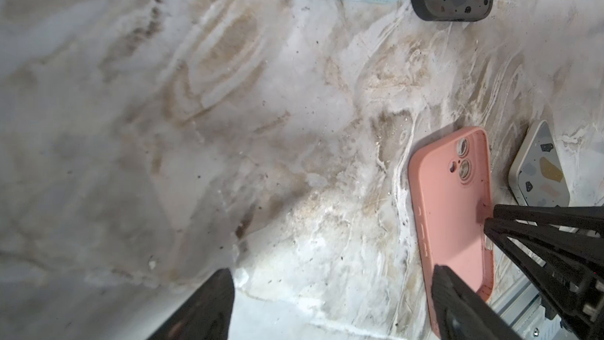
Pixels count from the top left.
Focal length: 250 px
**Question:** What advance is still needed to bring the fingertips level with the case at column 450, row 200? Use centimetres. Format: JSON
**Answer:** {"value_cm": 8.7}

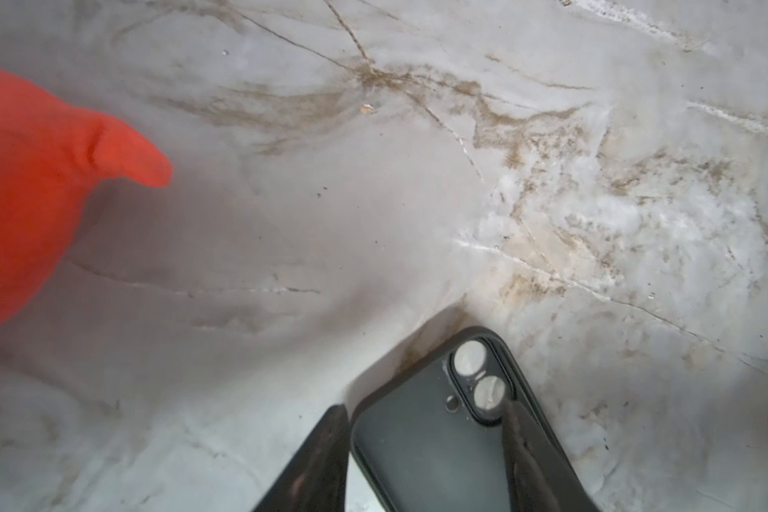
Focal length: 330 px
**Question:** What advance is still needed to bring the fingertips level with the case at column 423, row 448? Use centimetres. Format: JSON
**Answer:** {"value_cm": 2.9}

